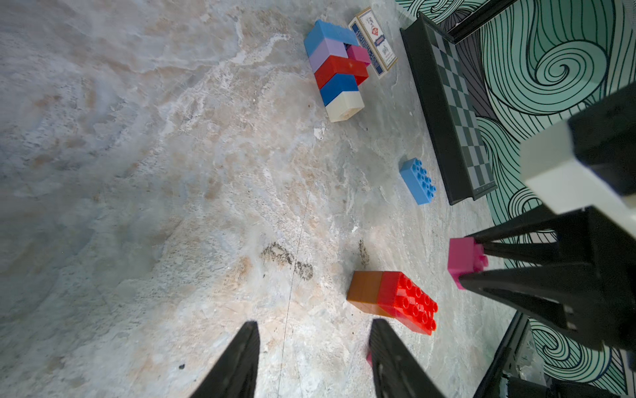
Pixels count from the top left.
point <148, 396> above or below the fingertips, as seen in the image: Below.
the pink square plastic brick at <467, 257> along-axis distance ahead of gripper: 8.7 centimeters.
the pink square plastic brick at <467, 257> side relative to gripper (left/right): Right.
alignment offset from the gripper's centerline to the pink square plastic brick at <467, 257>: Right 13.1 centimeters, then down 3.7 centimeters.
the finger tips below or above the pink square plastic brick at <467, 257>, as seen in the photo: Below.
